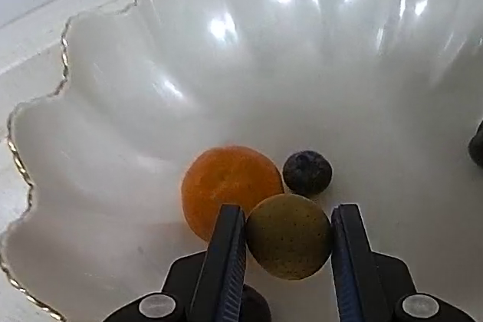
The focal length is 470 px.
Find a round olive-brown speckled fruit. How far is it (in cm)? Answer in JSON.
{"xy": [290, 237], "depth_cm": 11.0}
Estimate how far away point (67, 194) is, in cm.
18.4
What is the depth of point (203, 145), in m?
0.243
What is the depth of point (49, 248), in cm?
15.6
